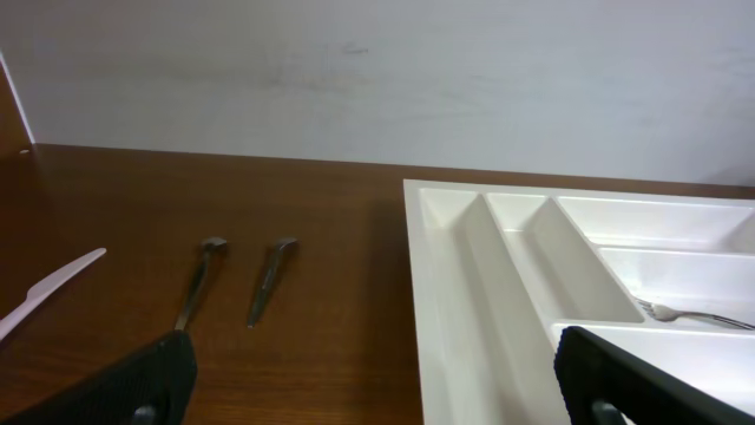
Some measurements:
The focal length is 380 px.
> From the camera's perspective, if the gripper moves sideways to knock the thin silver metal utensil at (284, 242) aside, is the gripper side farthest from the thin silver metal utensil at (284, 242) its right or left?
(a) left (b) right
(b) right
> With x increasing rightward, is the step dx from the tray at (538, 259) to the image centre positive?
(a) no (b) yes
(a) no
